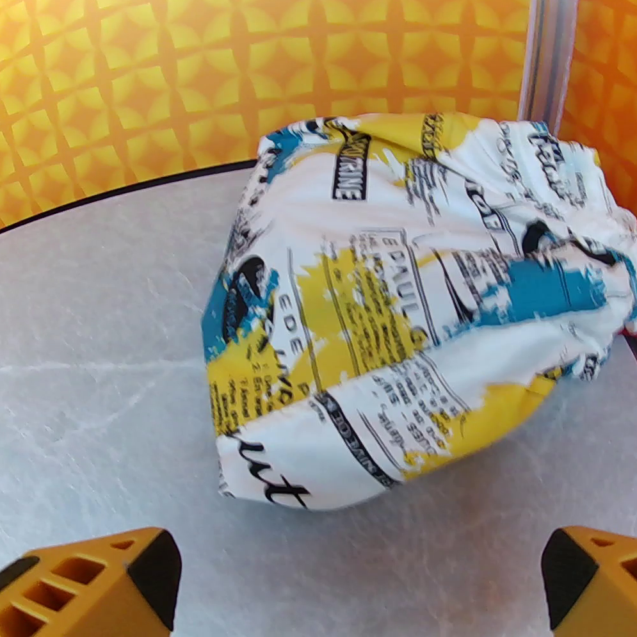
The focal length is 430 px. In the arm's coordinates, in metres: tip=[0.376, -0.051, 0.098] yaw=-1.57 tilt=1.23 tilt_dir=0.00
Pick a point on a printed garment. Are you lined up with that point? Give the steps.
Printed garment: at (416, 273)
Going straight down, the gripper lands at: (355, 593)
Error right in the image: about 0.025 m
Error up in the image: about 0.104 m
Image right, in the arm's axes = (cos(yaw), sin(yaw)) = (cos(-1.57), sin(-1.57)) = (0.001, -1.000)
Image up, in the arm's axes = (-sin(yaw), cos(yaw)) = (1.000, 0.001)
Move = error right * image right + error up * image up = 0.025 * (0.001, -1.000) + 0.104 * (1.000, 0.001) = (0.104, -0.025) m
Target = tip + move = (0.376, -0.051) + (0.104, -0.025) = (0.480, -0.076) m
Distance to move = sqrt(0.104^2 + (-0.025)^2) = 0.107 m
Lined up (within 0.02 m)? 0.107 >= 0.02, so no
